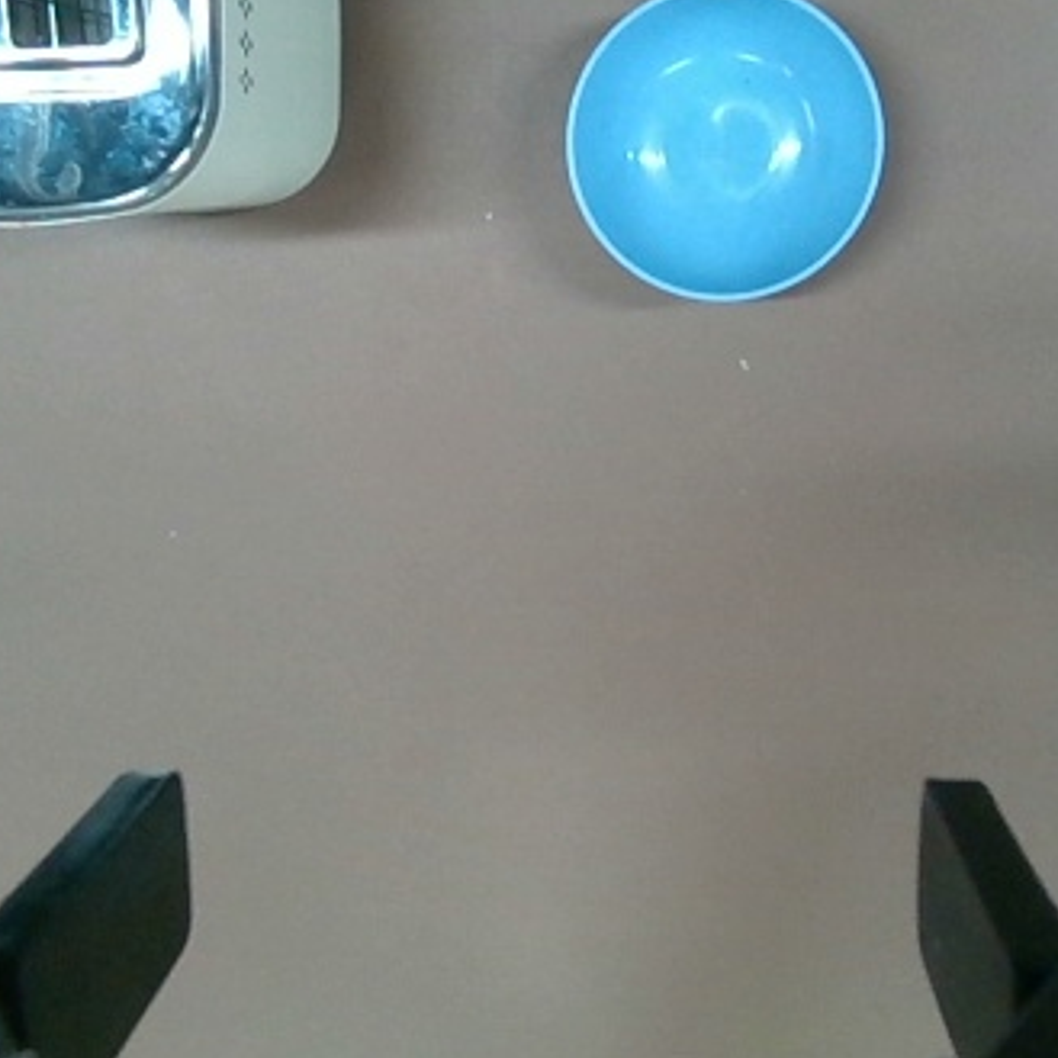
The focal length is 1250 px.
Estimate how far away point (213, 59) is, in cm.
43.1
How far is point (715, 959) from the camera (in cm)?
65.1
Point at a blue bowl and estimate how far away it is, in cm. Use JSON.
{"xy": [725, 146], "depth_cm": 56.7}
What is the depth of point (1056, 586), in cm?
61.1
